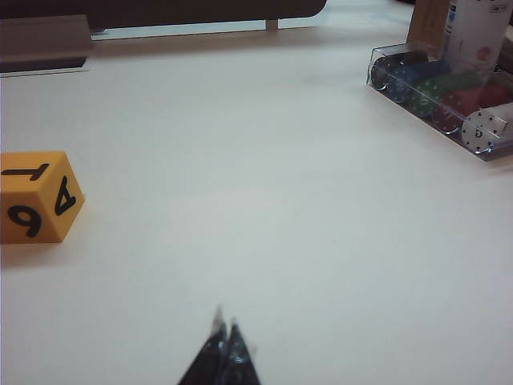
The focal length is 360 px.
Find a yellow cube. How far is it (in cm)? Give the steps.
Location: (42, 194)
Endpoints: (42, 152), (42, 242)
Apparent size = 242 − 152 = 90 px
True size ≈ 6.8 cm
Distance from the camera = focal length × true size / apparent size = 360 × 6.8 / 90 = 27.2 cm
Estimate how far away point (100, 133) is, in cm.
40.5
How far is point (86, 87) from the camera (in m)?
0.503
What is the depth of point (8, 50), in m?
0.610
